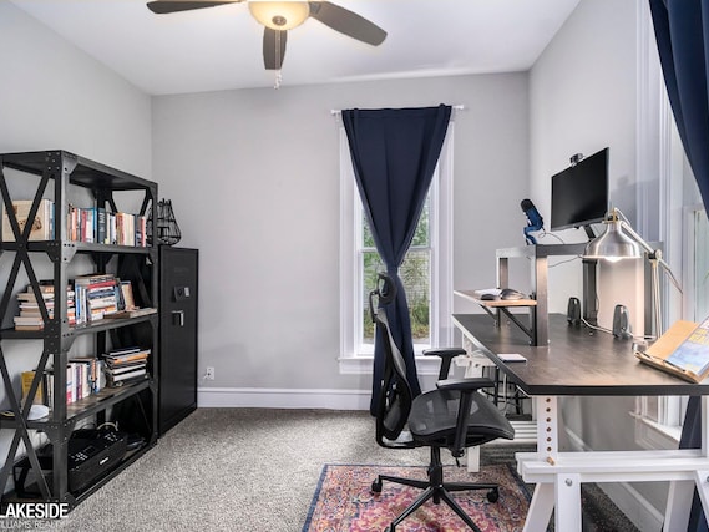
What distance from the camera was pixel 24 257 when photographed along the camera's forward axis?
1.95 m

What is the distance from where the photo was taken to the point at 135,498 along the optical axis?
201 centimetres

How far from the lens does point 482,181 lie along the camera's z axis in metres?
3.12

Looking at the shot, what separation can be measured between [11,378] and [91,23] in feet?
7.14

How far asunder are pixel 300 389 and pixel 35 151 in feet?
8.04

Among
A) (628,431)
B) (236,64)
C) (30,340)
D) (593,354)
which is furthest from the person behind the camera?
(236,64)

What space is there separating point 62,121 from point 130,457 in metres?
2.22

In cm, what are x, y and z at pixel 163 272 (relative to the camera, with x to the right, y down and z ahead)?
(-141, 5, 278)

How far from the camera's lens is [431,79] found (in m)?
3.14

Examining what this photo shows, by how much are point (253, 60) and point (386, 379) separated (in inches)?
98.1

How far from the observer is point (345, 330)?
322cm

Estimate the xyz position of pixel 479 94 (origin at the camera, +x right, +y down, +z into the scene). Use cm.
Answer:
(103, -142, 310)

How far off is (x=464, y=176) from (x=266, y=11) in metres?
1.96

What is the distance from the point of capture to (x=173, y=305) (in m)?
2.93

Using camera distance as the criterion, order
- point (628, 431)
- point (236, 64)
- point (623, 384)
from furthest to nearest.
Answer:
1. point (236, 64)
2. point (628, 431)
3. point (623, 384)

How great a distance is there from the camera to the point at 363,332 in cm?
329

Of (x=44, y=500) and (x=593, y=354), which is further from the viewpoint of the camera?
(x=44, y=500)

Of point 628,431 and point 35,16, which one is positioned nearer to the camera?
point 628,431

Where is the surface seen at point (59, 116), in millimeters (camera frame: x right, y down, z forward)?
(-1916, -969, 2435)

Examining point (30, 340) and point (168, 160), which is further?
point (168, 160)

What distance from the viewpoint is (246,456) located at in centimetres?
245

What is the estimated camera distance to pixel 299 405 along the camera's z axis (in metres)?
3.24

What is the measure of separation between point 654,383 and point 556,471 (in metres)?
0.38
